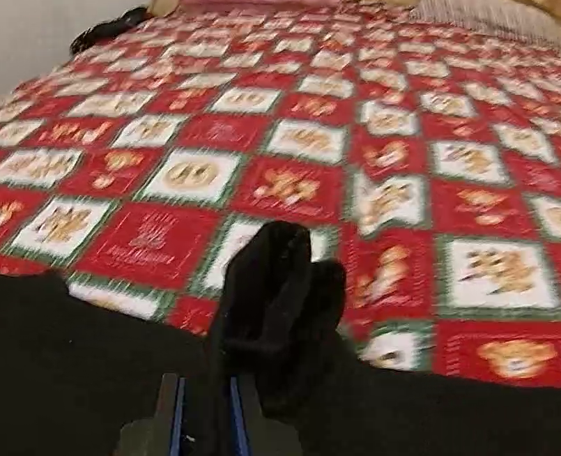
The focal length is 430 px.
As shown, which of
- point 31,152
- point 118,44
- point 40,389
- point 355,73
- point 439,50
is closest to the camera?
point 40,389

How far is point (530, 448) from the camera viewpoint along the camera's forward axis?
5.72 inches

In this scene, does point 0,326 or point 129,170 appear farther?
point 129,170

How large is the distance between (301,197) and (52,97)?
53.5cm

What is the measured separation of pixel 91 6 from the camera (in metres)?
1.798

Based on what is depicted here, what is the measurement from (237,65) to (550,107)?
0.546m

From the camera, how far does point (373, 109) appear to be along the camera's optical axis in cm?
52.5

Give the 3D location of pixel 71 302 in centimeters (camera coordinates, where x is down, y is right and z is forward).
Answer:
(4.3, -12.3, 23.0)

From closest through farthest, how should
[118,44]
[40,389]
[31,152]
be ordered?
[40,389] < [31,152] < [118,44]

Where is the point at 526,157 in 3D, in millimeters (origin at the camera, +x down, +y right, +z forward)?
(-85, 283, 427)

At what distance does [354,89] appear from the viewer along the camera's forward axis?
23.06 inches

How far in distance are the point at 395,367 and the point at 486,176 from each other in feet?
0.858

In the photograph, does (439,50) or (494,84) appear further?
(439,50)

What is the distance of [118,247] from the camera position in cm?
30.5

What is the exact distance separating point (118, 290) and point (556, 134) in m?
0.581

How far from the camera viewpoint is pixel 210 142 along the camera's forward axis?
437mm

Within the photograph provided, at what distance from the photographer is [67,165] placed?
1.394 feet

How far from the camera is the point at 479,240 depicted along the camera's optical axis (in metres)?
0.295

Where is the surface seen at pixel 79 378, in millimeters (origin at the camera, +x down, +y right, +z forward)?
(77, -102, 193)

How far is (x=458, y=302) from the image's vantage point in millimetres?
241

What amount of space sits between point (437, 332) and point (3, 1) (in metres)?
1.996

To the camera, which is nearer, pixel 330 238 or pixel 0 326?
pixel 0 326

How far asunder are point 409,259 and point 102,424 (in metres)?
0.216
